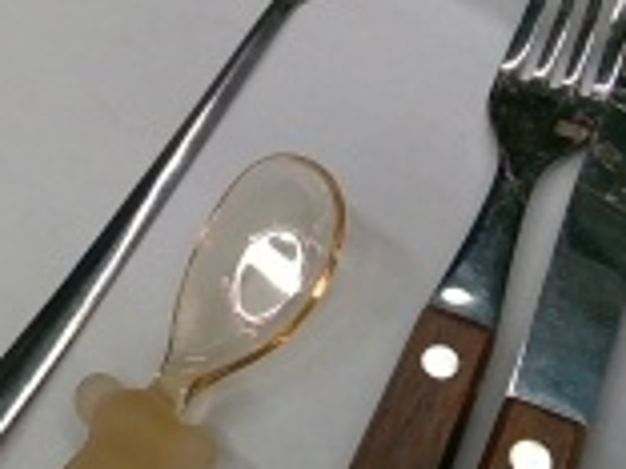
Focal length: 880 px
The estimated depth of the spot at (162,22) from the camera is 210 millimetres.
Measured in 3D, the distance from the spot at (162,22) to the spot at (547,38) is 91 millimetres.
From the viewpoint of this photo, the spot at (547,38) is 192 millimetres away.
The distance from the camera to the spot at (74,230) comes out to 175 millimetres.
The actual distance between the spot at (106,398) and the spot at (74,230) is close to 45 millimetres.
From where the picture was taken, the spot at (154,366) is about 157 millimetres away.
The camera depth at the spot at (178,458) is 138 millimetres.
The image puts the spot at (106,398) at a depth of 142 millimetres.
